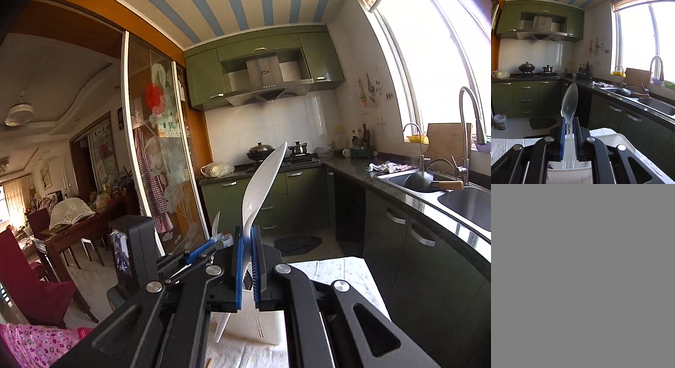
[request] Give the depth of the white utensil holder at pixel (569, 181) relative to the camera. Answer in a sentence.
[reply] The camera depth at the white utensil holder at pixel (569, 181) is 4.0 in.
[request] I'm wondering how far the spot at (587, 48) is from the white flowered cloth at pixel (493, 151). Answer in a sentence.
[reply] distance from the white flowered cloth at pixel (493, 151) to the spot at (587, 48) is roughly 83.4 in
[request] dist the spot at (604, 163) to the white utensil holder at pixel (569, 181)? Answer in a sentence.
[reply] Measured point to point, the spot at (604, 163) and the white utensil holder at pixel (569, 181) are 3.9 in apart.
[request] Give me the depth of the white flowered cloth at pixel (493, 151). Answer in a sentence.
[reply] The estimated depth of the white flowered cloth at pixel (493, 151) from the camera is 7.4 in.
